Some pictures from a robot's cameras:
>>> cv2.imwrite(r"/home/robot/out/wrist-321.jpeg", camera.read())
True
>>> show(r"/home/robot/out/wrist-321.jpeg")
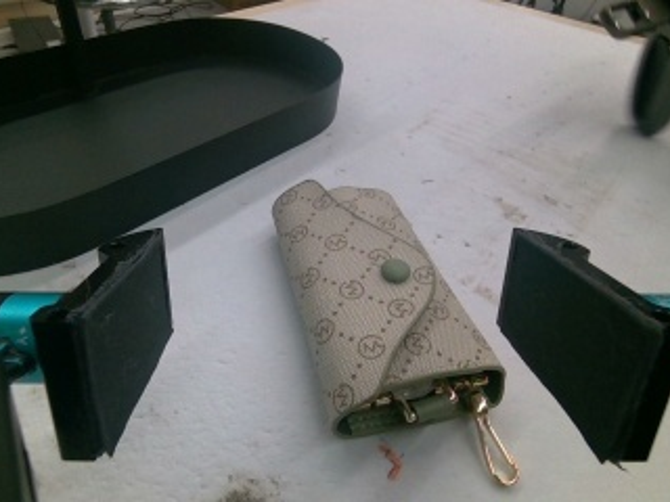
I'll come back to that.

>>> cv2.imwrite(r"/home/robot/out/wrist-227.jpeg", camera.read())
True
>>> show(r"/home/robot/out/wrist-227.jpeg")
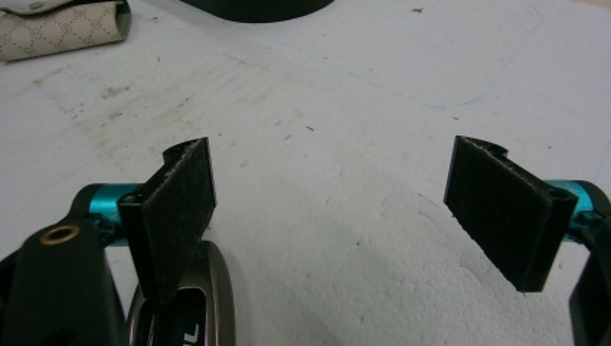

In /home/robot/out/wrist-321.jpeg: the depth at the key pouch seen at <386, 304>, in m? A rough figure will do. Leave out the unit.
0.15
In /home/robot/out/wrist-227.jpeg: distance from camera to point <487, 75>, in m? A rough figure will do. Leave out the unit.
0.22
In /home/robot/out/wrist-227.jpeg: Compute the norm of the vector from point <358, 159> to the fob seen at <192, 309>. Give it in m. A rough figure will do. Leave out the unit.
0.11
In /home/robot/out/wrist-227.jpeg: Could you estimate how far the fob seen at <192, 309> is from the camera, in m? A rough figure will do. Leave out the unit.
0.12
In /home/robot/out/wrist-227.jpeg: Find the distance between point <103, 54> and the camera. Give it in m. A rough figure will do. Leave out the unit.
0.27
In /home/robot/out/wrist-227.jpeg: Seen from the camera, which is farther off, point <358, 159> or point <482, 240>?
point <358, 159>
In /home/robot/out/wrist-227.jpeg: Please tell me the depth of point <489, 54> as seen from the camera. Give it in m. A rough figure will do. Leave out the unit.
0.23
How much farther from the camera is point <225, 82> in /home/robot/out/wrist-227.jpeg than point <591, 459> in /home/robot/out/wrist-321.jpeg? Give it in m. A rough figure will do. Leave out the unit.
0.08
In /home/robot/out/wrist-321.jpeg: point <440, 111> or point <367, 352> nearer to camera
point <367, 352>
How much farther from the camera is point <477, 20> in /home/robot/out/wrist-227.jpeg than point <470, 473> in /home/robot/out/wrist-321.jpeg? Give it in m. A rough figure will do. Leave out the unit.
0.12
